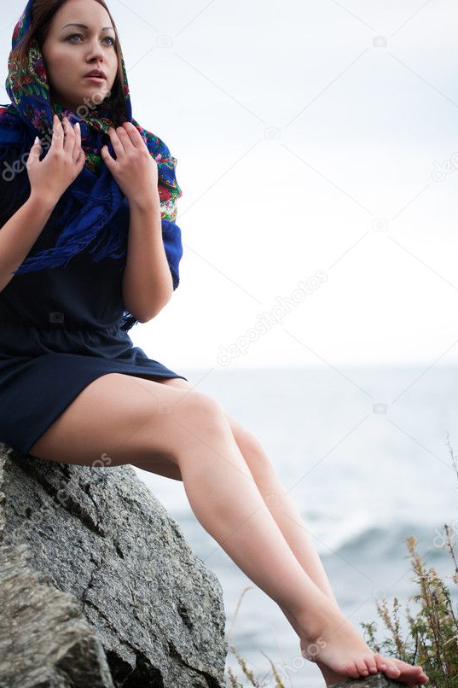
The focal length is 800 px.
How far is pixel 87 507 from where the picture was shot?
285 cm

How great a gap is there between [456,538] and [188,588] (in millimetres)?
1086

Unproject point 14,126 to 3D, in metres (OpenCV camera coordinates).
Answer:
(-0.74, -0.75, 2.77)

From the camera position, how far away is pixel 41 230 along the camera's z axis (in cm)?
260

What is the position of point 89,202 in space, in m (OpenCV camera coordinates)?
(-0.47, -0.48, 2.73)

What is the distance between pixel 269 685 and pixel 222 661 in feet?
3.50

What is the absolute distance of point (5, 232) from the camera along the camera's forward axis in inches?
97.4

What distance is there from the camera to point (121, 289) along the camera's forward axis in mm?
2934

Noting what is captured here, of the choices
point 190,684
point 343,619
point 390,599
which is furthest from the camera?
point 390,599

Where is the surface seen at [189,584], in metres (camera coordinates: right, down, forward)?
(-0.15, 0.95, 3.12)

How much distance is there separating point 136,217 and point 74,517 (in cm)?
107

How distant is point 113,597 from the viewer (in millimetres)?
2689

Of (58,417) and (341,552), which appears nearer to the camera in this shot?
(58,417)

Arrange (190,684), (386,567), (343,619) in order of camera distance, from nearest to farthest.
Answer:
(343,619) → (190,684) → (386,567)

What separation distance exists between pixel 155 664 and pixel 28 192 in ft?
5.35

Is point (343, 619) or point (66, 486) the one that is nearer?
point (343, 619)

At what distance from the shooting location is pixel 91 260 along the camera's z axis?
279 cm

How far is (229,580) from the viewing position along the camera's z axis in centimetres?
935

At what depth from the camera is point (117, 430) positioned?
95.0 inches

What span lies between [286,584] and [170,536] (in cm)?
113

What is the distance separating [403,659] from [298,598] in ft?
4.18

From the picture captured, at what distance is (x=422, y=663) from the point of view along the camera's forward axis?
3.09 m

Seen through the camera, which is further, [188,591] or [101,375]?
[188,591]
